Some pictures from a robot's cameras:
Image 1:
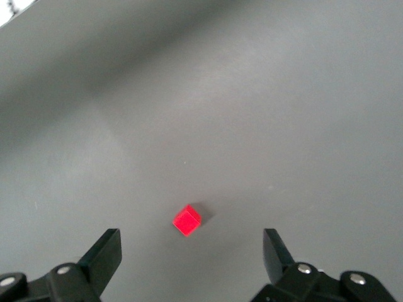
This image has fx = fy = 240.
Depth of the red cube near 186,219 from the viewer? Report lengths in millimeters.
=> ~436 millimetres
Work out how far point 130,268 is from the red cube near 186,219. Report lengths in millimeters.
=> ~161 millimetres
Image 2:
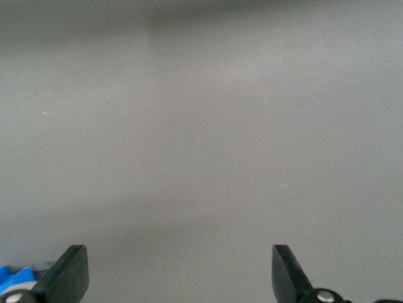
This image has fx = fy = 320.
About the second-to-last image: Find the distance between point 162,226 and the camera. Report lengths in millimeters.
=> ~467 millimetres
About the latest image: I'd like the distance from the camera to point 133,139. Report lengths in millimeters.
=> ~572 millimetres
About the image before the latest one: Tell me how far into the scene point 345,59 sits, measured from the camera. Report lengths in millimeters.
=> ~429 millimetres
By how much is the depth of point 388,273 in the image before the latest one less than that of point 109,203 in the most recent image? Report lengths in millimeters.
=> 131 millimetres
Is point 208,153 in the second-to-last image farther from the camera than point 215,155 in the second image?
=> no
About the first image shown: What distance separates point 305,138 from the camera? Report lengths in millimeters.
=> ~444 millimetres
